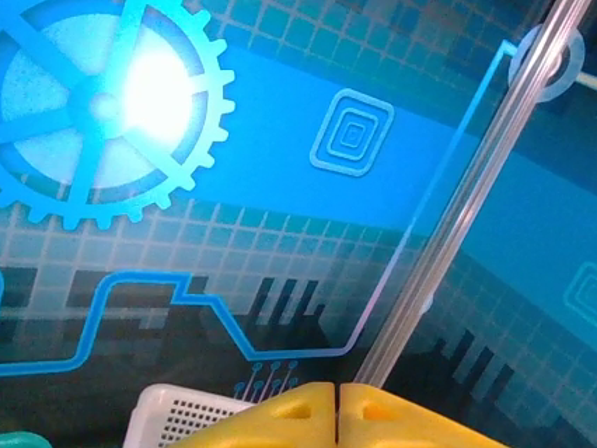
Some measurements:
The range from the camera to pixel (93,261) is 65.0 cm.
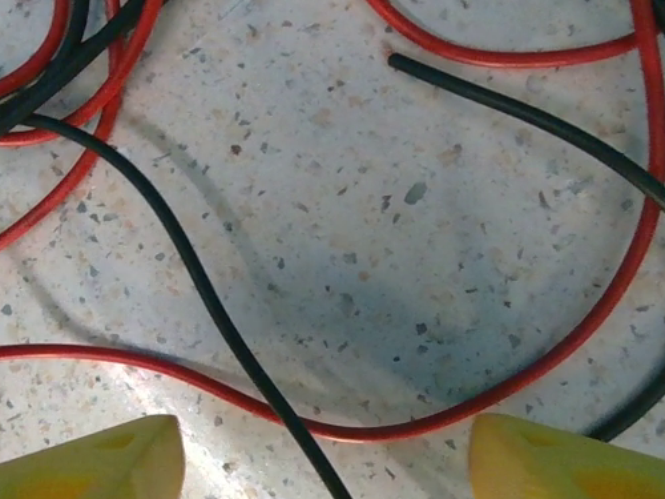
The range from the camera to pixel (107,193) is 12.0 cm.
